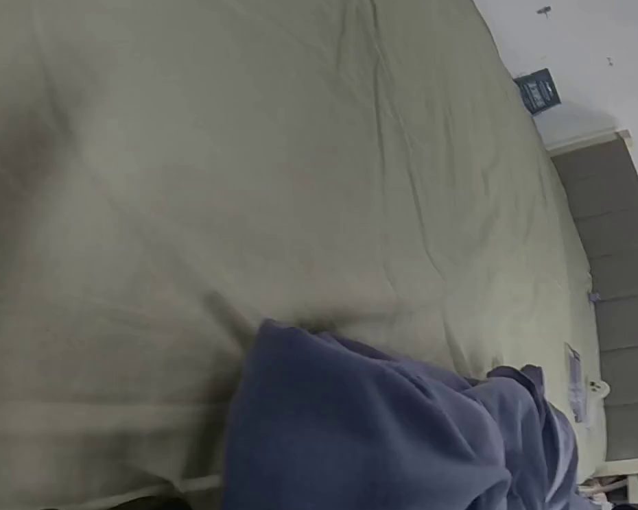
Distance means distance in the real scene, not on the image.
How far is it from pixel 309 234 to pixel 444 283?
122 millimetres

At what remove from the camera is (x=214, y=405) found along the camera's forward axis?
0.341 ft

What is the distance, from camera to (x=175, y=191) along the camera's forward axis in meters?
0.11

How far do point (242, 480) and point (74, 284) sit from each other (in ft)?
0.20

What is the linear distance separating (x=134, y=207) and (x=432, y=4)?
0.48m

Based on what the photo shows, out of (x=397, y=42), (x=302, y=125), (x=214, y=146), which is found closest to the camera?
(x=214, y=146)

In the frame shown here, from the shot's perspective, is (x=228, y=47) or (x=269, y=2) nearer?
(x=228, y=47)

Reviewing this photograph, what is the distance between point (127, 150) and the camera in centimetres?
10.3

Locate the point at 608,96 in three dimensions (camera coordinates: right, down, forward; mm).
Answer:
(978, -631, 1072)

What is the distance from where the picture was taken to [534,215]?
0.58 metres

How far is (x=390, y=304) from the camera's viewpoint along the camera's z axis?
184mm

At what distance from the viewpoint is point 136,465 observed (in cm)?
8.2

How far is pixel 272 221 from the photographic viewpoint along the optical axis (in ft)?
0.46

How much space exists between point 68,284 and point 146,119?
0.176 feet

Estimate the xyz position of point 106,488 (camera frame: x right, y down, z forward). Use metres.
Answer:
(-0.054, 0.051, 0.074)

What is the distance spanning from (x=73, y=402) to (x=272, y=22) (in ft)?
0.56

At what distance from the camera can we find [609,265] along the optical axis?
972mm

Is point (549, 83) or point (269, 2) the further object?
point (549, 83)

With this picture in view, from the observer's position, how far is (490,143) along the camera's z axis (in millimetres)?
442

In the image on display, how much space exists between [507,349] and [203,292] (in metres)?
0.31

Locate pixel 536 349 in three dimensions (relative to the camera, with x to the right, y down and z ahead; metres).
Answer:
(0.274, 0.114, 0.427)

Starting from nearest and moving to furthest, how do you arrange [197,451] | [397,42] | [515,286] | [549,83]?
[197,451], [397,42], [515,286], [549,83]

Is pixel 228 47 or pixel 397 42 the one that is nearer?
pixel 228 47
